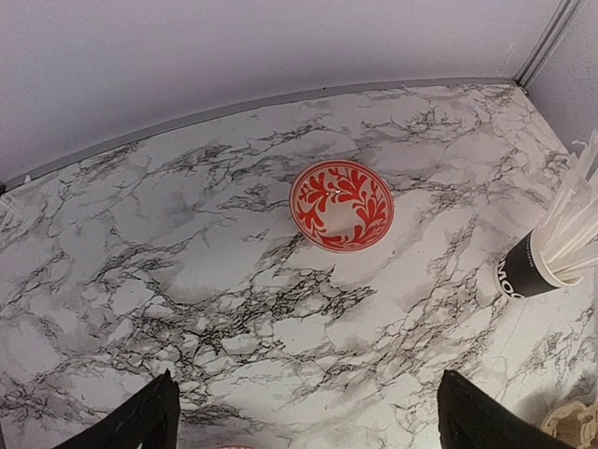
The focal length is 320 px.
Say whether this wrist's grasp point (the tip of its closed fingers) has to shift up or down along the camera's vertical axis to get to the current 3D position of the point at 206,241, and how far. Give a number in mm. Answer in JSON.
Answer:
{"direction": "up", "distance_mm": 40}

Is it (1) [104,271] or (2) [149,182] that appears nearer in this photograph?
(1) [104,271]

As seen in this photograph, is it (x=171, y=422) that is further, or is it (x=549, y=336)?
(x=549, y=336)

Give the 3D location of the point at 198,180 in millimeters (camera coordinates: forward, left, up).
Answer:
(407, 144, 69)

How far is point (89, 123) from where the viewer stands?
0.405 metres

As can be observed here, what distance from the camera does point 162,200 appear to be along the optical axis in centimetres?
39.1

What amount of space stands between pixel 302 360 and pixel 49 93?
50.2cm

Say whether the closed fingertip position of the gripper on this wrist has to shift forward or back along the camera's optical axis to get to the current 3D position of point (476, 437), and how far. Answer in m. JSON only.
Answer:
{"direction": "back", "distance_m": 0.027}

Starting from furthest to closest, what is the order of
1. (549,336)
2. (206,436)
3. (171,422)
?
1. (549,336)
2. (206,436)
3. (171,422)

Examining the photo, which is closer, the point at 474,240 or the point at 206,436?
the point at 206,436

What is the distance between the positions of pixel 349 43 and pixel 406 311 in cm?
41.3

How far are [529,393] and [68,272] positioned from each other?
63.2 centimetres

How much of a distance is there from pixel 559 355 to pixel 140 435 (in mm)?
501

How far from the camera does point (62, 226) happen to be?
1.193 feet

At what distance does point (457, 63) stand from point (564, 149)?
303 mm

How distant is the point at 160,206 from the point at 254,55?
0.260 meters

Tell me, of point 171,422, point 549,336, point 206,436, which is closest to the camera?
point 171,422

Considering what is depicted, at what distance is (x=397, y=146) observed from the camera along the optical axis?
0.455 metres

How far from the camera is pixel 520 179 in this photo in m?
0.454

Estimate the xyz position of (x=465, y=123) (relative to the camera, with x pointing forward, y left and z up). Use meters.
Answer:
(0.496, -0.290, 0.194)

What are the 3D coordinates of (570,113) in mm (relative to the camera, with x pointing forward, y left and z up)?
(524, -624, 275)

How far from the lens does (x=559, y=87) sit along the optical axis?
1.732 ft

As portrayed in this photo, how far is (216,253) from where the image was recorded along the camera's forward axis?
1.201 feet

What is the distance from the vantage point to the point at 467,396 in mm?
72

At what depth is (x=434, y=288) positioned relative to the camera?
363mm

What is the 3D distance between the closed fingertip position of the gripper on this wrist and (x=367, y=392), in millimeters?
256

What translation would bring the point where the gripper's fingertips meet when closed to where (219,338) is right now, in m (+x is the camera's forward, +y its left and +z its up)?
(0.231, 0.095, -0.064)
